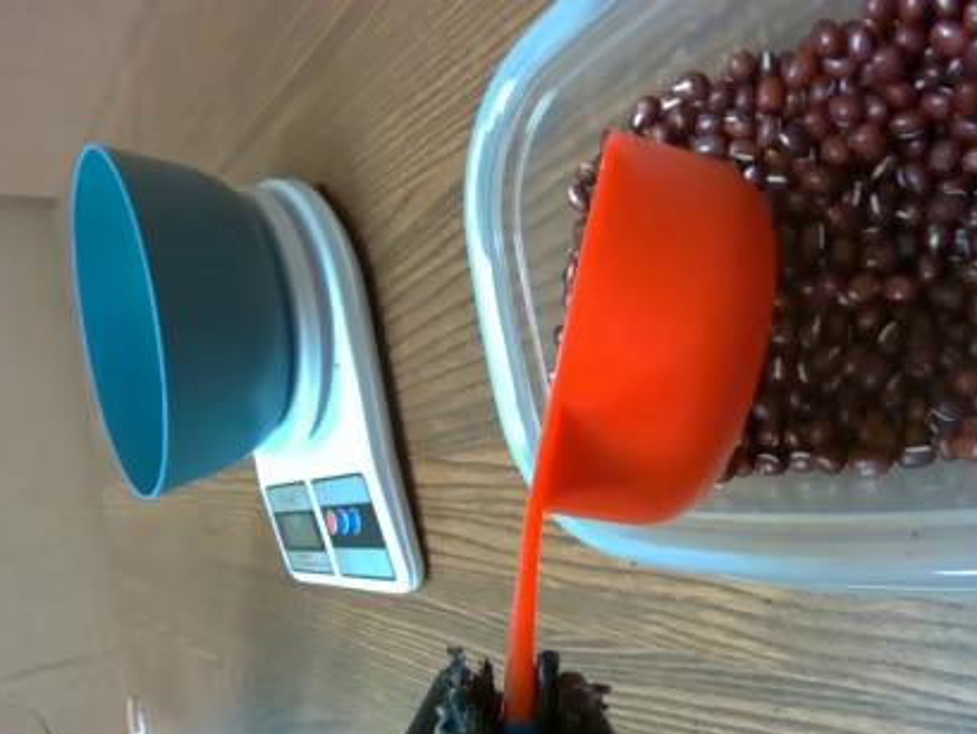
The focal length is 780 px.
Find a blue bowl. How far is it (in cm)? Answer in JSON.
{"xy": [177, 271], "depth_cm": 31.0}
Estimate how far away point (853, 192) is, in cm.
15.6
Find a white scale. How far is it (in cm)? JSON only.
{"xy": [328, 457], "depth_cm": 39.5}
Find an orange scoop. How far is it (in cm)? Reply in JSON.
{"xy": [667, 326], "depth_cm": 10.3}
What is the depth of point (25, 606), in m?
1.013
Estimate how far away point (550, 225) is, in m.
0.187
